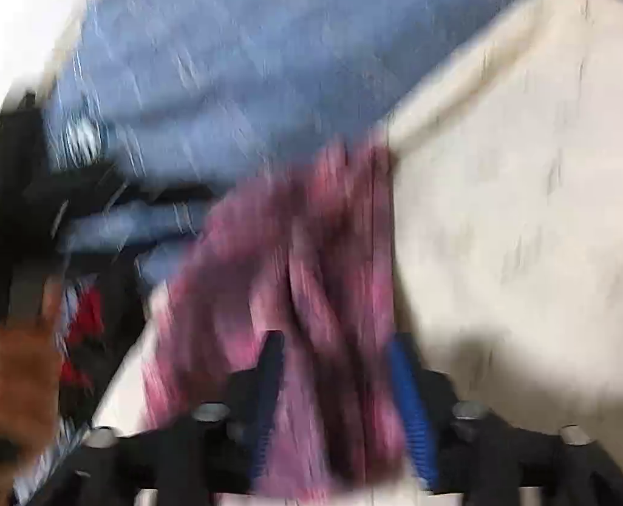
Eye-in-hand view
Give me the depth of the point at 611,128. Answer: 12.6 centimetres.
From the camera's viewpoint, is the point at 36,64 closer in than the point at 357,80? Answer: No.
The point at 458,54 — depth? Answer: 28.6 centimetres.
How far from the camera would you say the point at 111,5 is? Answer: 38.2 centimetres.
does the point at 551,84 exceed 8 centimetres in distance from the camera Answer: Yes.
Give an estimate of the distance between the point at 458,54 and the point at 191,47. Answer: 29.2 centimetres.
Determine the distance from the point at 111,5 to the point at 36,64. Answer: 52.6 centimetres.
In the actual world, the point at 551,84 is how far from the point at 611,128? Answer: 8.4 centimetres.
